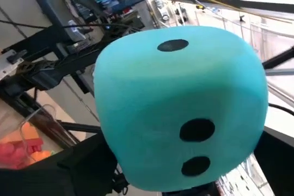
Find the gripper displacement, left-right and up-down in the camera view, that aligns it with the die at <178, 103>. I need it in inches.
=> 0.3 left and 1.3 up
